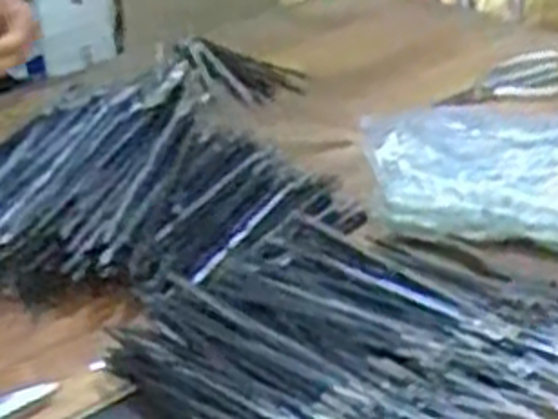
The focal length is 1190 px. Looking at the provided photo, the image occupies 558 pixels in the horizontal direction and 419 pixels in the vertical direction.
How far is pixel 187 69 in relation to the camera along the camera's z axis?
39.98 inches

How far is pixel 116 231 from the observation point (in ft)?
2.756

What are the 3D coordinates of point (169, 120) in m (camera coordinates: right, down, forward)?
(-0.085, -0.069, 0.936)

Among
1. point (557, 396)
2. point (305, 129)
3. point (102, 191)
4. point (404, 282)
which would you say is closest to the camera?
point (557, 396)

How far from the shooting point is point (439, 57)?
48.30 inches

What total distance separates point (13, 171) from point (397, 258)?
11.18 inches

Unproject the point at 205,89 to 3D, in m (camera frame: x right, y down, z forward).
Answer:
(-0.062, -0.102, 1.022)

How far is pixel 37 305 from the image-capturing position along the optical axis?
0.829 metres

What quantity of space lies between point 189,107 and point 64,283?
8.16 inches

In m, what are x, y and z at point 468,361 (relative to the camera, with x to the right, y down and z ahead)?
(0.113, 0.090, 0.706)

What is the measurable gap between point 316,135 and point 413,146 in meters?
0.145

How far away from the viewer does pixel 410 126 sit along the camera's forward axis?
0.975 meters

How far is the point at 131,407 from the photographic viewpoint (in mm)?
725

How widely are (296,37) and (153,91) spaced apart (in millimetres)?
312

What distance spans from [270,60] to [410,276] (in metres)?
0.474

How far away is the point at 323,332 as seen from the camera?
2.324 feet

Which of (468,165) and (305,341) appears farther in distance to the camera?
(468,165)

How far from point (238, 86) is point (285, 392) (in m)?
0.470

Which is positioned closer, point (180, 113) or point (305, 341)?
point (305, 341)

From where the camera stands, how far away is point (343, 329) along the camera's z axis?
2.355 feet

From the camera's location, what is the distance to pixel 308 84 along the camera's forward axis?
1.170 metres

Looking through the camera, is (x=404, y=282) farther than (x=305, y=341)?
Yes

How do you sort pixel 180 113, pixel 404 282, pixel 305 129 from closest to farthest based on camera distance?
pixel 404 282
pixel 180 113
pixel 305 129
